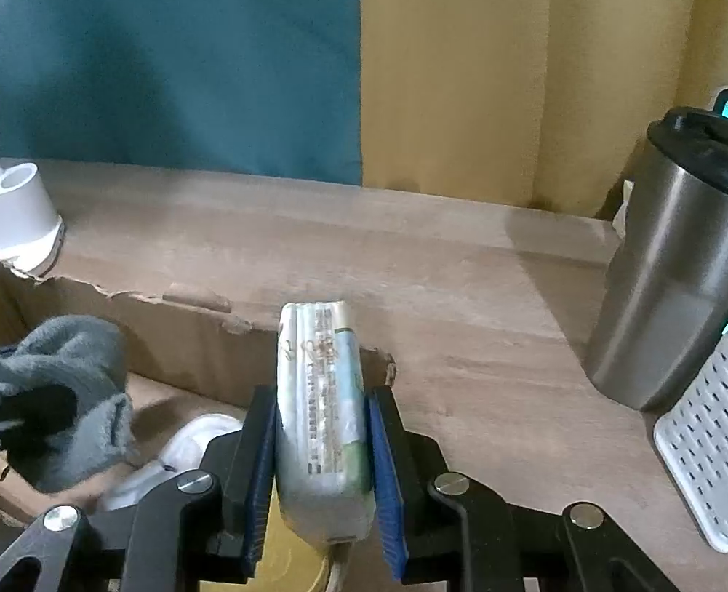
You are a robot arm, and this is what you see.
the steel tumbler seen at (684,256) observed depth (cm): 17.4
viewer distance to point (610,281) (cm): 24.0
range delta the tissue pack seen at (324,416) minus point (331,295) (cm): -20.5
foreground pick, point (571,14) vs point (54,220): point (571,14)
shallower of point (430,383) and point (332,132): point (430,383)
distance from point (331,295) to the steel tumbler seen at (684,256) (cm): 22.6
